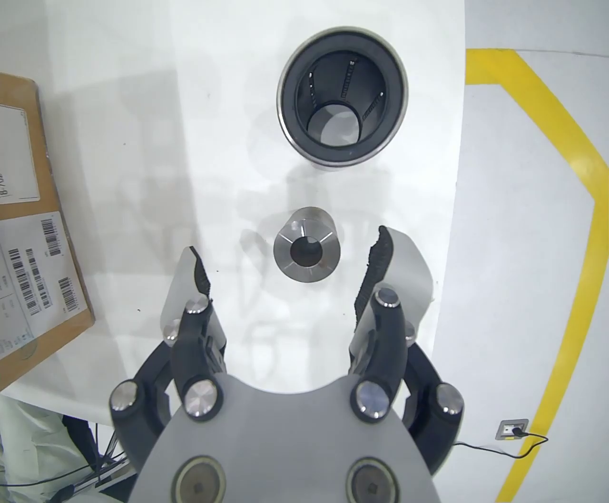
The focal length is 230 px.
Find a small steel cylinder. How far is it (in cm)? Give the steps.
Location: (307, 251)
Edges: (273, 253), (336, 237)
Size in the image = sqrt((336 - 273)^2 + (253 - 237)^2) = 65 px
Real size ≈ 3.6 cm
Depth = focal length * real size / size in the image = 230 * 3.6 / 65 = 12.7 cm
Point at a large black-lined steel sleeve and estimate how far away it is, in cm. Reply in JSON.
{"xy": [342, 123], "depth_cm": 14.9}
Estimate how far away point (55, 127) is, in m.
0.178
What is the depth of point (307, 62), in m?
0.084
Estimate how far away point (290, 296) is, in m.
0.192
